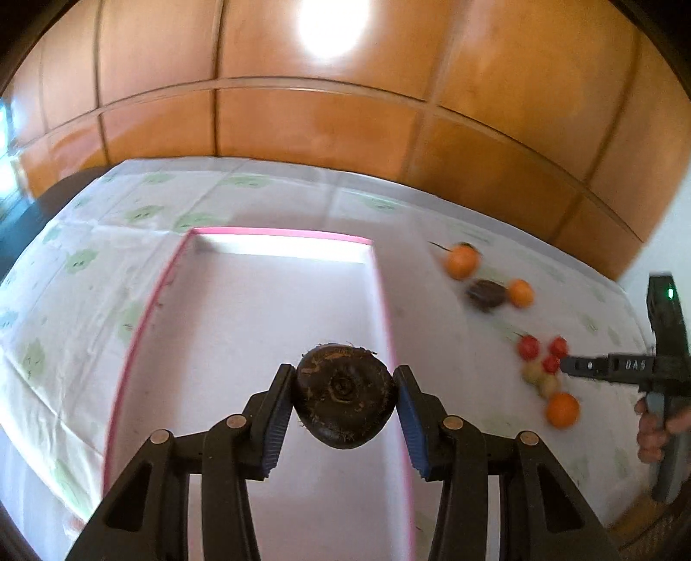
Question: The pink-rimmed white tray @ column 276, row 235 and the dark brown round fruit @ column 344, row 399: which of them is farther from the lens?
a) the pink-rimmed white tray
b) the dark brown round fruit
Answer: a

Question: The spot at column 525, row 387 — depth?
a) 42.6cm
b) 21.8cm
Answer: b

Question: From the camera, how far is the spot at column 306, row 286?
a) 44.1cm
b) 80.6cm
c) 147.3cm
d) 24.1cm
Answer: d

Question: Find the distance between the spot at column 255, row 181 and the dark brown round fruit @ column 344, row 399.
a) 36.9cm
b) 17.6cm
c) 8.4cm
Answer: a

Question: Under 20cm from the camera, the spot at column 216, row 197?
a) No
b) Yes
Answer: a

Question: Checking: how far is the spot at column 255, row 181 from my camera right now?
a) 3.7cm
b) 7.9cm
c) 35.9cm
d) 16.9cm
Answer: c

